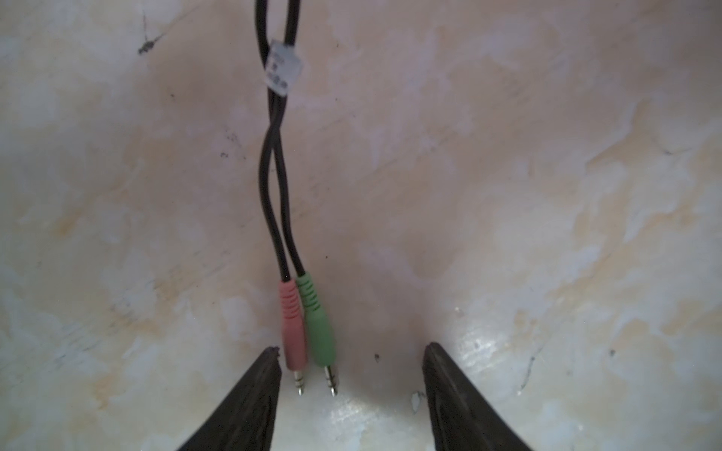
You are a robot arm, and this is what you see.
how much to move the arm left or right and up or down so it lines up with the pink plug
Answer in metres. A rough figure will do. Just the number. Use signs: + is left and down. (+0.02, -0.01)
